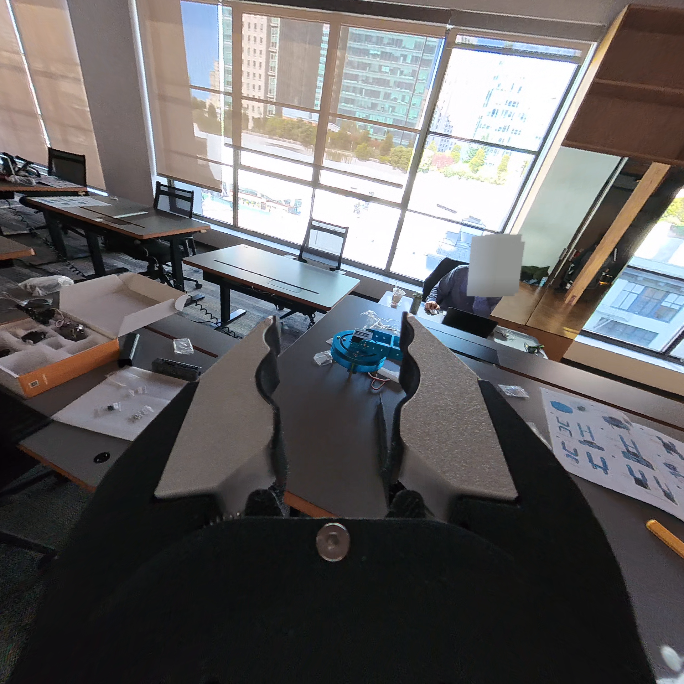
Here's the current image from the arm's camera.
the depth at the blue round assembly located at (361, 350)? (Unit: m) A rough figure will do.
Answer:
0.6 metres.
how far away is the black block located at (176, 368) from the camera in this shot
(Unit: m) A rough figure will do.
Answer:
1.1 metres.
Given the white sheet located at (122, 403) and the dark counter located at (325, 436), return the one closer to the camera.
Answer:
The dark counter.
